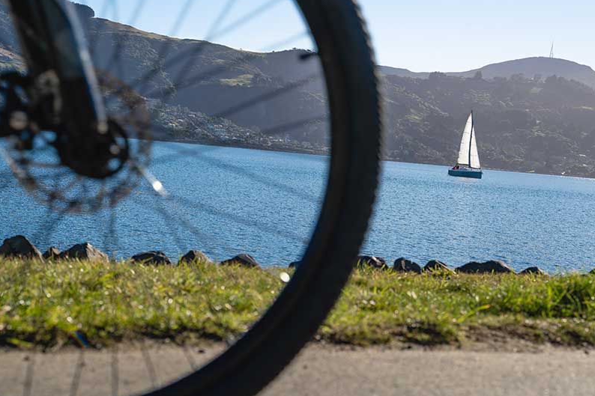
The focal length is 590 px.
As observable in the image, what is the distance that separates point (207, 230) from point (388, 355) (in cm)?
4110

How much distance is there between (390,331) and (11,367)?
4.87 feet

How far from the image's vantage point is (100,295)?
9.01ft

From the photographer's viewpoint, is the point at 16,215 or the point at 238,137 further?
the point at 16,215

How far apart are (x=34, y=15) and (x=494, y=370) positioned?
6.41 ft

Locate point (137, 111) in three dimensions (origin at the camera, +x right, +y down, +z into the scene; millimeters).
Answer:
(-438, -238, 1585)

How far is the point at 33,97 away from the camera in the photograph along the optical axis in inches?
50.7

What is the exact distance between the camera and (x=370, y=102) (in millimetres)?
1295

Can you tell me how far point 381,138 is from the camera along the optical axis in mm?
1331

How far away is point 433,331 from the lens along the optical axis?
2.61 meters

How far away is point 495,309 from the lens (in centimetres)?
320

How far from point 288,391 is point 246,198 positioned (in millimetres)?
64985

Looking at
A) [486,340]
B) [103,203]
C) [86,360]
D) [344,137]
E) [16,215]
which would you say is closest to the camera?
[344,137]

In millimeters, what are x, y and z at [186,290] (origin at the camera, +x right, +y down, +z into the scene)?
(-585, 488, 3087)

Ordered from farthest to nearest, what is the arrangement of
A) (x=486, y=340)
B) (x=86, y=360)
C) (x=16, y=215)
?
(x=16, y=215), (x=486, y=340), (x=86, y=360)

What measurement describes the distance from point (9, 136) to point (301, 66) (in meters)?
0.79

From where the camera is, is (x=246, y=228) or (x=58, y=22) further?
(x=246, y=228)

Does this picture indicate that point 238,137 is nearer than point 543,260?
Yes

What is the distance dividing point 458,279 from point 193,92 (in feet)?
23.6

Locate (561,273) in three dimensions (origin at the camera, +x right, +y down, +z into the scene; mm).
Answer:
(1908, 545, 4399)

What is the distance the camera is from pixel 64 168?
4.94ft

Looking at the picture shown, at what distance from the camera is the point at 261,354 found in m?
1.29

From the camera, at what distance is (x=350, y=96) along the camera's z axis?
1.28m
